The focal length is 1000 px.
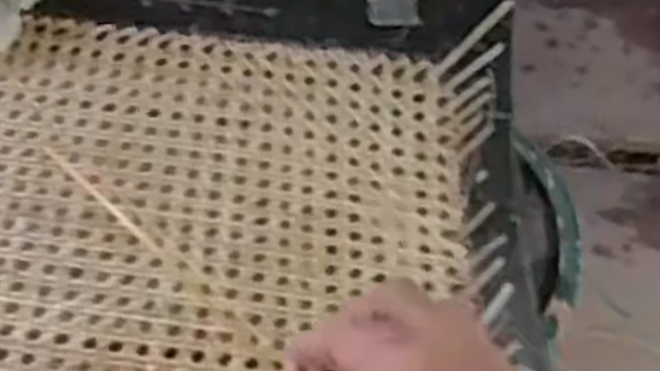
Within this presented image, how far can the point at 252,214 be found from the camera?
527 mm

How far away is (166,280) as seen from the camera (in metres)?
0.491

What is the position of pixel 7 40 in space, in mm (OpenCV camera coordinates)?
(-186, -83, 560)

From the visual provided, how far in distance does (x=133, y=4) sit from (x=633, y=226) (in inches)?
37.65

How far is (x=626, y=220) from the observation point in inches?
54.06

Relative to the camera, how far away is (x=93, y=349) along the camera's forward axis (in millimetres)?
461

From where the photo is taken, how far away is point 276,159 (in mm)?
552

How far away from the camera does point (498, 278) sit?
1.734ft

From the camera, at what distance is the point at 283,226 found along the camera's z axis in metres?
0.527

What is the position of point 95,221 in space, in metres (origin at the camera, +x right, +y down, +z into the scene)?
(-0.119, 0.019, 0.503)

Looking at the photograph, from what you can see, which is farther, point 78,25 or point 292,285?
point 78,25

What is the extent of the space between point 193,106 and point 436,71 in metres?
0.148

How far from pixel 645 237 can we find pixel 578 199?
96mm

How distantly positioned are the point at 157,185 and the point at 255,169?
5.5cm

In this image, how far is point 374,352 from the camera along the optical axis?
396 mm

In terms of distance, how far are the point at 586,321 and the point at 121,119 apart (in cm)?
91.2

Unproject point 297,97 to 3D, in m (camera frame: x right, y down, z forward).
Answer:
(-0.019, -0.051, 0.578)

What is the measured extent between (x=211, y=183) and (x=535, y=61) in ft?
3.099

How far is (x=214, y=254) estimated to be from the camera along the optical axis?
1.660ft
